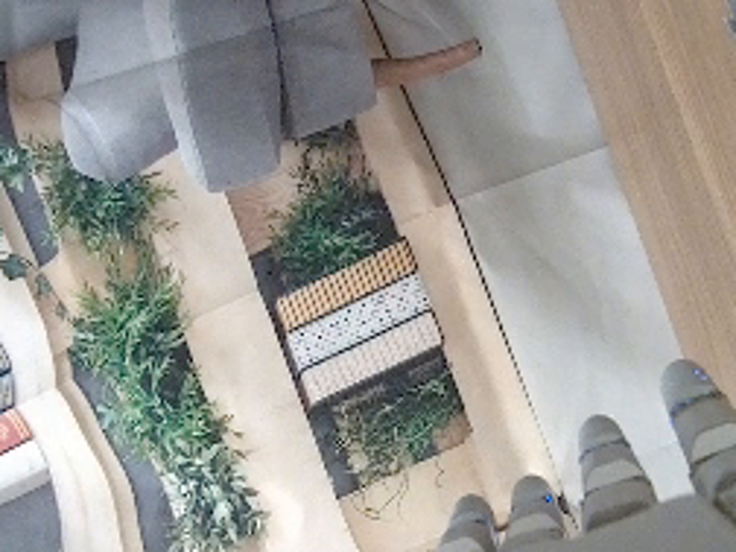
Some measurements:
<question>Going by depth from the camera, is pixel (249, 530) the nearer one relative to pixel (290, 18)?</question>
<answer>yes</answer>
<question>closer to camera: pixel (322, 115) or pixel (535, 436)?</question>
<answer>pixel (535, 436)</answer>
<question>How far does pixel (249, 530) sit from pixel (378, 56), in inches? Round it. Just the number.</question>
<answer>16</answer>
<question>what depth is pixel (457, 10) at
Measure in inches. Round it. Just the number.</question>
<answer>25</answer>
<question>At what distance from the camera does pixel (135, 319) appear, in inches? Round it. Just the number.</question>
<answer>23</answer>
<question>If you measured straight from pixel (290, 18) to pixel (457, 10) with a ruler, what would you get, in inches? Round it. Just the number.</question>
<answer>6</answer>
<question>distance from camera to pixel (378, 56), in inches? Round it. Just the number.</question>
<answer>25</answer>
